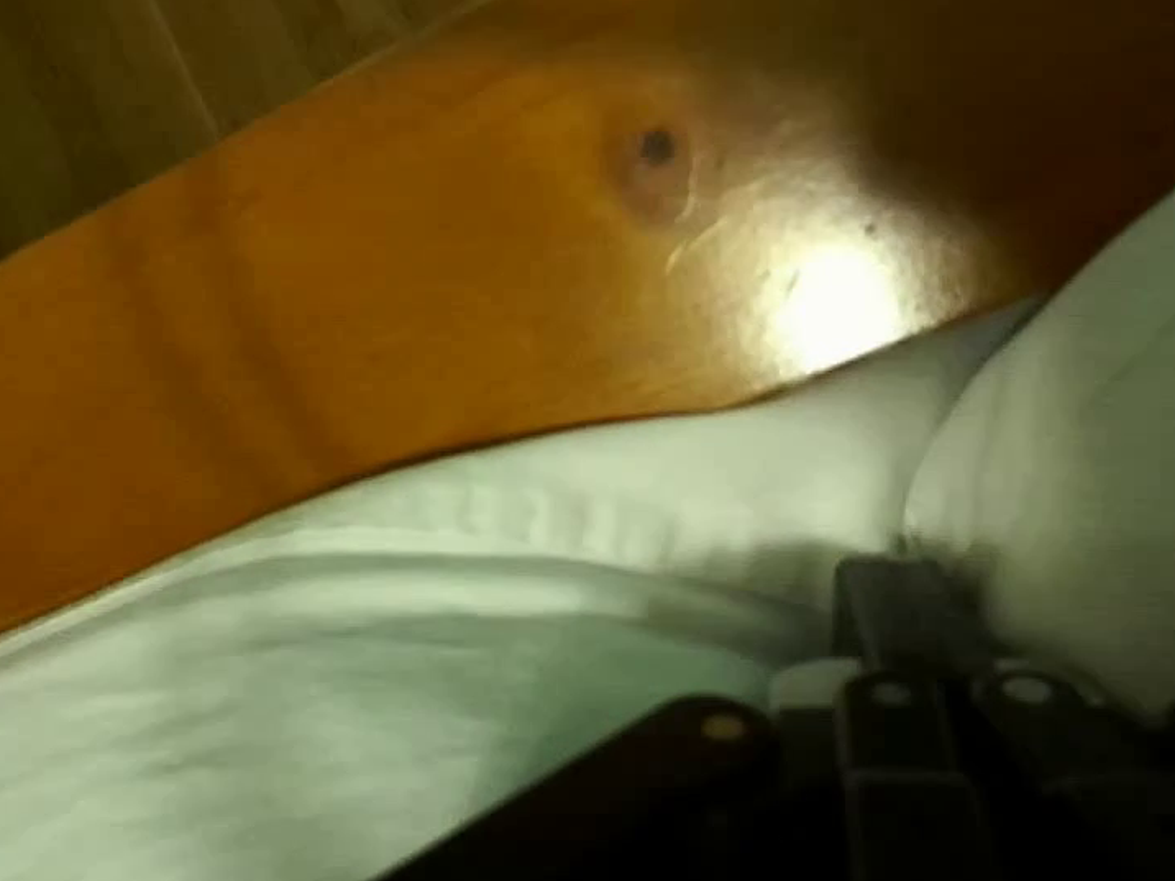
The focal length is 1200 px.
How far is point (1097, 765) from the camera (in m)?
0.108
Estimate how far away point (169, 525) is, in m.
0.198
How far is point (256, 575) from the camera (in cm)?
19.1
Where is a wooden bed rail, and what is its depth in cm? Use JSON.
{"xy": [411, 289], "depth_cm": 17.7}
